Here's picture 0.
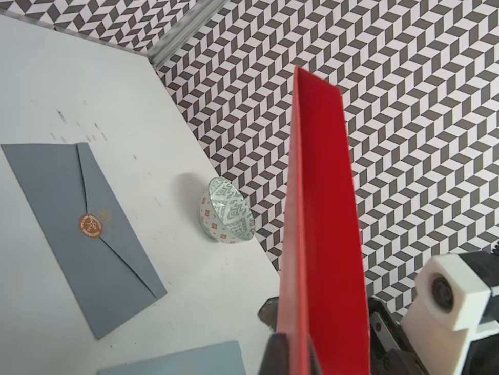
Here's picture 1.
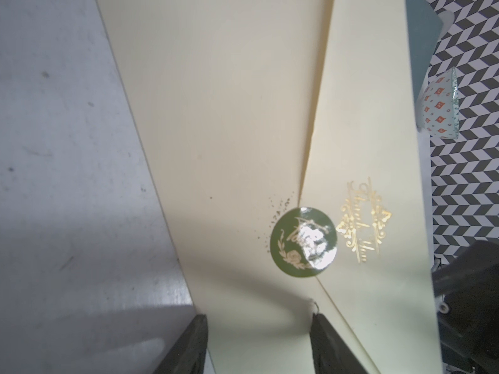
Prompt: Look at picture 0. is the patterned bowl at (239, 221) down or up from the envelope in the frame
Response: Up

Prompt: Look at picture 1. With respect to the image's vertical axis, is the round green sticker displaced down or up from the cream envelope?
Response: Down

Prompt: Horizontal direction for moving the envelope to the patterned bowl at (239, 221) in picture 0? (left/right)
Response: Right

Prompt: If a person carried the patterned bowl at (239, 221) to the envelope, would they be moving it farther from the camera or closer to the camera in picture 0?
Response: Closer

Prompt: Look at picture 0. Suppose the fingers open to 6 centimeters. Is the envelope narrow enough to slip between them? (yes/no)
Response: No

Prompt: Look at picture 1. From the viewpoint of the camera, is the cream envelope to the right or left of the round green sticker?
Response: Left

